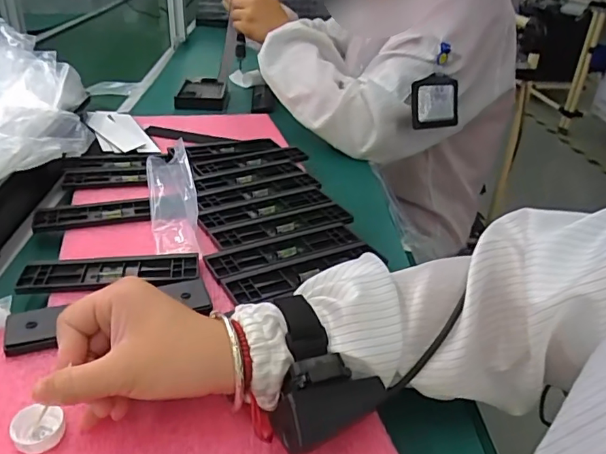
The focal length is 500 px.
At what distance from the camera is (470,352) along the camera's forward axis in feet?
1.12

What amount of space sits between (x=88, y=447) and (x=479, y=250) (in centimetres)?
29.9

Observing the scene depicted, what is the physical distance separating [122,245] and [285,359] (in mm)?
275

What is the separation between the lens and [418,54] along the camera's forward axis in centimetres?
75.9

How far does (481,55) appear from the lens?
80.6 centimetres

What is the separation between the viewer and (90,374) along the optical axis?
0.940 ft

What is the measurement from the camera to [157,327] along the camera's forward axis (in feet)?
1.01

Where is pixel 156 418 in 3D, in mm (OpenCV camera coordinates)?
(-98, 128, 332)

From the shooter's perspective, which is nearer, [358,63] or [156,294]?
[156,294]

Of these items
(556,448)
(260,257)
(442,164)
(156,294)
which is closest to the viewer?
(556,448)

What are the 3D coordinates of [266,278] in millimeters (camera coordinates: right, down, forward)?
(-34, 48, 466)

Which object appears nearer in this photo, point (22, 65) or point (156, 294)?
point (156, 294)

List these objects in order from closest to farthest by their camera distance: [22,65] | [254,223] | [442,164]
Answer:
[254,223] → [22,65] → [442,164]

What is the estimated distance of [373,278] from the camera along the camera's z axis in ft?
1.18

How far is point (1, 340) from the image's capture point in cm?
38.5

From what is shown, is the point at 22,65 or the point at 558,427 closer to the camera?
the point at 558,427

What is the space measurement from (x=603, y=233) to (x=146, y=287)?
11.51 inches

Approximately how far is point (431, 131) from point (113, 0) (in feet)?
5.72

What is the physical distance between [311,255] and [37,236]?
0.29m

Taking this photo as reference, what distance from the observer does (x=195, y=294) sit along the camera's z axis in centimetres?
43.7

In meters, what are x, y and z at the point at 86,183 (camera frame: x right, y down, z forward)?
(-0.269, -0.054, 0.612)

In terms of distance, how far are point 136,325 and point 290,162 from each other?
43.0cm

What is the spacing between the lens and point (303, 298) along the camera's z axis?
0.36 metres
